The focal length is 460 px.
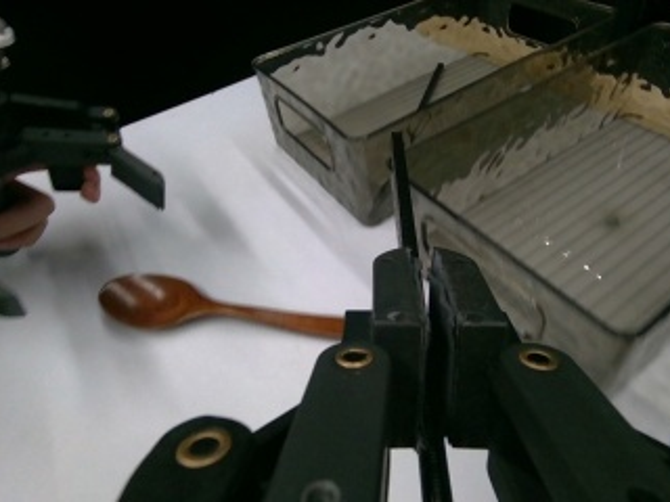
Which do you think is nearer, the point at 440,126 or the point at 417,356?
the point at 417,356

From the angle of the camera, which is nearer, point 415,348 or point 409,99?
point 415,348

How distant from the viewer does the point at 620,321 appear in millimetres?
241

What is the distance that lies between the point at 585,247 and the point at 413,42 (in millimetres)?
271

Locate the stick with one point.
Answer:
(400,189)

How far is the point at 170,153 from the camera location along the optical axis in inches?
17.54

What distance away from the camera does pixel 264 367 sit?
0.876 feet

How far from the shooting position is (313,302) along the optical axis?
0.293 m

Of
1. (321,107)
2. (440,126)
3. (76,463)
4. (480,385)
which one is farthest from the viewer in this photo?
(321,107)

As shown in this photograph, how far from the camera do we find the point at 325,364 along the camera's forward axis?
67 mm

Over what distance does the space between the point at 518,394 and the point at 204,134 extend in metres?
0.449

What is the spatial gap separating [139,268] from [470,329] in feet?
1.046

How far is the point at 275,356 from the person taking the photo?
0.271 m

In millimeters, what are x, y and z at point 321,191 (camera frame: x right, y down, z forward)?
(-10, -48, 368)

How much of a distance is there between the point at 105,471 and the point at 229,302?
112 millimetres

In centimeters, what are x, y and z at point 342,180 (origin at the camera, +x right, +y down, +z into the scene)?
(0.6, -4.9, 32.0)

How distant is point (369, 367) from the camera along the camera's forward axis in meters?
0.066

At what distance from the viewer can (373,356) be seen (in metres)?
0.068
